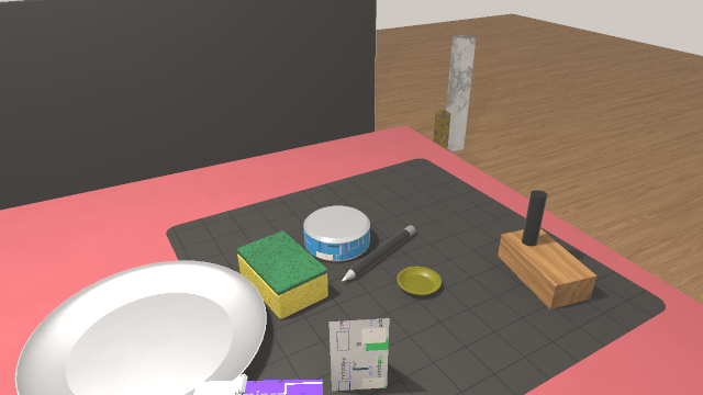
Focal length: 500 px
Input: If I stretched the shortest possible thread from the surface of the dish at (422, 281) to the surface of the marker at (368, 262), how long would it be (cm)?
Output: ~4 cm
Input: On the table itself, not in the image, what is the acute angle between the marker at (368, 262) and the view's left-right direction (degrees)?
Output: ~49 deg
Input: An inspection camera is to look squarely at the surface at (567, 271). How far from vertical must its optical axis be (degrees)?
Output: ~0 deg
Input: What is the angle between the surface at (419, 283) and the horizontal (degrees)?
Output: ~0 deg
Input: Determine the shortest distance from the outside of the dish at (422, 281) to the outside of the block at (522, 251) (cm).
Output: ~9 cm
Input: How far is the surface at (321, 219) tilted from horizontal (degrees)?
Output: ~0 deg
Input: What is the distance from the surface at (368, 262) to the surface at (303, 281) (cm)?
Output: ~10 cm
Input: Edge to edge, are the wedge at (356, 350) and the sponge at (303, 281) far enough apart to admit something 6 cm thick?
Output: yes
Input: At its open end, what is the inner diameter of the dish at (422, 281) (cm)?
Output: ~5 cm
